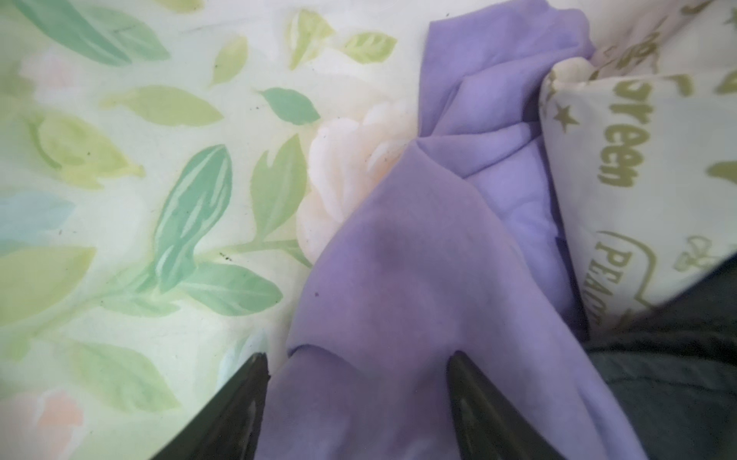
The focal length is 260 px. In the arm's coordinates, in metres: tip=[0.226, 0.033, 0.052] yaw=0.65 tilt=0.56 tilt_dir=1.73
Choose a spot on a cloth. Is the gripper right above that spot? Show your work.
Cloth: at (638, 107)
Going straight down, the gripper lands at: (333, 328)
Error right in the image ≈ 0.086 m
Error up in the image ≈ 0.085 m
Image right, in the arm's axes = (cos(yaw), sin(yaw)) = (cos(0.65), sin(0.65)) = (0.796, 0.605)
Image up, in the arm's axes = (-sin(yaw), cos(yaw)) = (-0.605, 0.796)
Move = error right × image right + error up × image up = 0.086 × (0.796, 0.605) + 0.085 × (-0.605, 0.796) = (0.017, 0.120) m
New position = tip + move = (0.226, 0.033) + (0.017, 0.120) = (0.243, 0.153) m
Distance to move = √(0.017² + 0.120²) = 0.121 m
Lined up (within 0.02 m)? 0.121 ≥ 0.02, so no
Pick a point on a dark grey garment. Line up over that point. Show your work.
Dark grey garment: at (666, 366)
Going straight down, the gripper lands at: (333, 328)
Error right in the image ≈ 0.111 m
Error up in the image ≈ 0.000 m
Image right, in the arm's axes = (cos(yaw), sin(yaw)) = (cos(0.65), sin(0.65)) = (0.796, 0.605)
Image up, in the arm's axes = (-sin(yaw), cos(yaw)) = (-0.605, 0.796)
Move = error right × image right + error up × image up = 0.111 × (0.796, 0.605) + 0.000 × (-0.605, 0.796) = (0.088, 0.067) m
New position = tip + move = (0.226, 0.033) + (0.088, 0.067) = (0.314, 0.100) m
Distance to move = √(0.088² + 0.067²) = 0.111 m
Lined up to begin with (within 0.02 m)? 0.111 ≥ 0.02, so no
